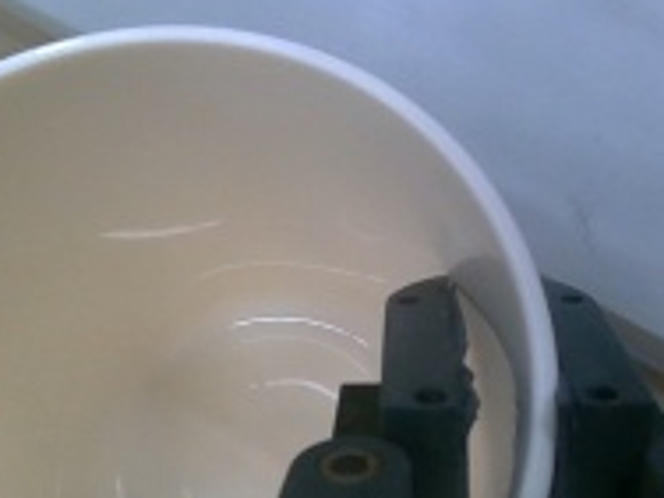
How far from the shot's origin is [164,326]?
17.3 centimetres

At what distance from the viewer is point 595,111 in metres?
0.221

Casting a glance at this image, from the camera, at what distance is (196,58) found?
116 mm

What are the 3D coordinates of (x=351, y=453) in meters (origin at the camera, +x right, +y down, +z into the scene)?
(0.002, 0.019, 0.072)

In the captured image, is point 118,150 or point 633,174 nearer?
point 118,150

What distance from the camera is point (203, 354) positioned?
0.577ft

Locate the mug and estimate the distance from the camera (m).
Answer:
(107, 386), 0.169 m

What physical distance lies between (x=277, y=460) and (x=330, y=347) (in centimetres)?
2.7

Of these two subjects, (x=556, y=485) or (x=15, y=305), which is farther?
(x=15, y=305)

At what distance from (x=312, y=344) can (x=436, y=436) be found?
0.100 m

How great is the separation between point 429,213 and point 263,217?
47 mm

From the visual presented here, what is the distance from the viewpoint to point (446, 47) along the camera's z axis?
238 millimetres

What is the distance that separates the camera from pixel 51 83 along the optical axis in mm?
115

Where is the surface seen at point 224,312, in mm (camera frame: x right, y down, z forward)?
(-24, 15, 176)

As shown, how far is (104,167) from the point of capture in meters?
0.137

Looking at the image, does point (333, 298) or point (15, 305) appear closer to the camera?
point (15, 305)

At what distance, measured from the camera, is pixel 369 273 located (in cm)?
15.8
